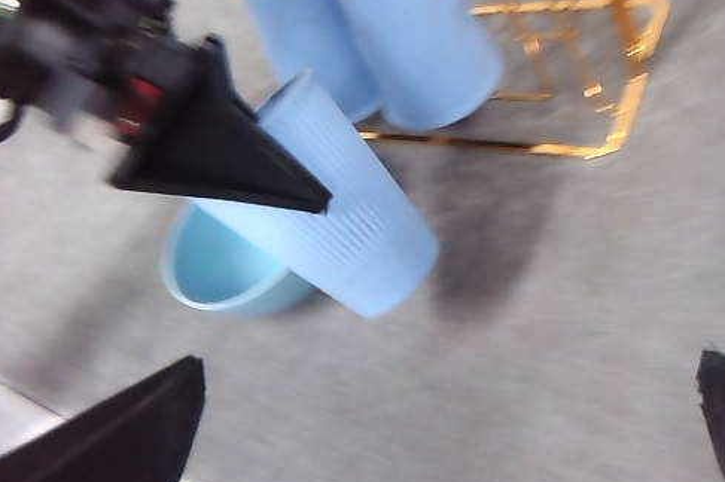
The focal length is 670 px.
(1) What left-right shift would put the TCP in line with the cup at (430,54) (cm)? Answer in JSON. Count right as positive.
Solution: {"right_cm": -1.2}
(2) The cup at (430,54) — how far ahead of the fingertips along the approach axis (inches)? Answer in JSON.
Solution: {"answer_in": 11.2}
